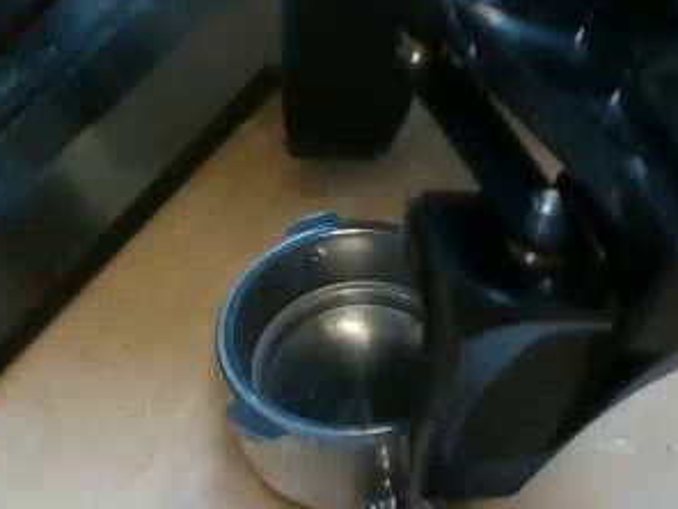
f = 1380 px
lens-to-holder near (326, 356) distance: 12.2 in
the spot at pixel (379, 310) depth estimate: 12.5 in
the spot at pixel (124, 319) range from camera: 13.5 in
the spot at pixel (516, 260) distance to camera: 7.6 in
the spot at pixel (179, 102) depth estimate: 13.2 in
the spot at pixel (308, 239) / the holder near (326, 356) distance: 1.0 in
